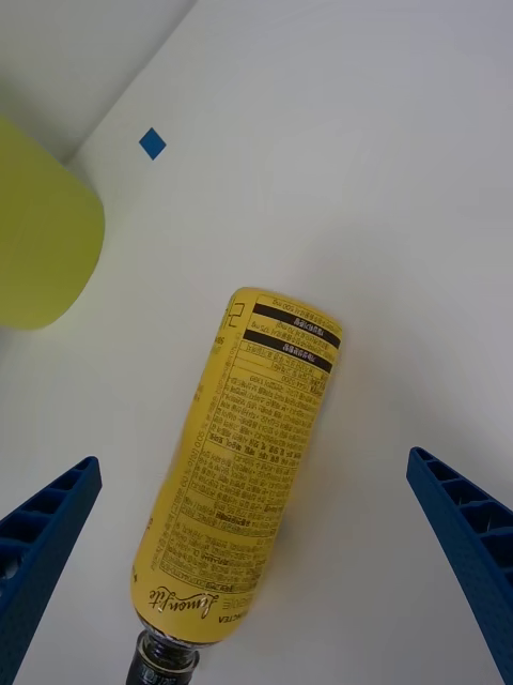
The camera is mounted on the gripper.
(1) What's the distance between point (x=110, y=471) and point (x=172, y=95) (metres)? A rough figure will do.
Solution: Close to 0.34 m.
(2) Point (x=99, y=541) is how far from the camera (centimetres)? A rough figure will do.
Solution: Its depth is about 29 cm.
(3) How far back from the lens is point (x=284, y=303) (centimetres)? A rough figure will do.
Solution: Its depth is about 20 cm.
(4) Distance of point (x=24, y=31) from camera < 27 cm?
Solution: No
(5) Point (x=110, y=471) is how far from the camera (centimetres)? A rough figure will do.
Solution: The camera is 30 cm from point (x=110, y=471).
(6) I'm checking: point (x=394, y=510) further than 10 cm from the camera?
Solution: Yes
